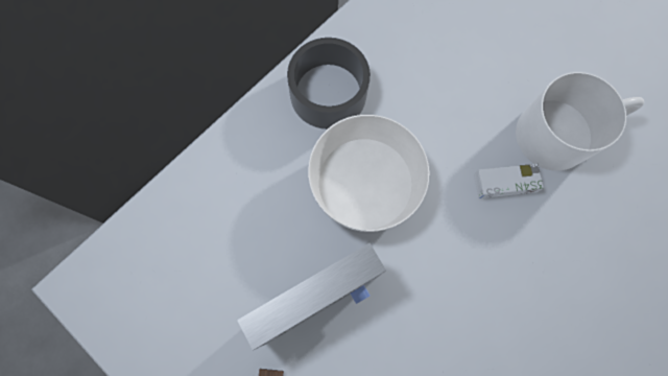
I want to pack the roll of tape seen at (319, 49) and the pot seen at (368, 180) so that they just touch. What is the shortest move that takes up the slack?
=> 13 millimeters
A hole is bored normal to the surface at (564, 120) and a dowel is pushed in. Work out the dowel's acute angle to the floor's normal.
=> 0 degrees
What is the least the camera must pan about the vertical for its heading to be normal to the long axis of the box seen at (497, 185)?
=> 6 degrees
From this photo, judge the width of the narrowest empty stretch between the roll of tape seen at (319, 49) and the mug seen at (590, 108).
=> 179 millimeters
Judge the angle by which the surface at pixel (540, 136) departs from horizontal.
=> 90 degrees
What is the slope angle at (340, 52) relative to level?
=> 90 degrees
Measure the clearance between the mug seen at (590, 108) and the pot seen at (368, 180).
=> 124 millimeters
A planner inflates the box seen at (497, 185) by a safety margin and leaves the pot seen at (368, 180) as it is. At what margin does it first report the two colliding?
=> 68 millimeters
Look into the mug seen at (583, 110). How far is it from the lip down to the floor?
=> 65 millimeters
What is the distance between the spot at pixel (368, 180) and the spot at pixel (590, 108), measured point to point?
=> 266 millimeters
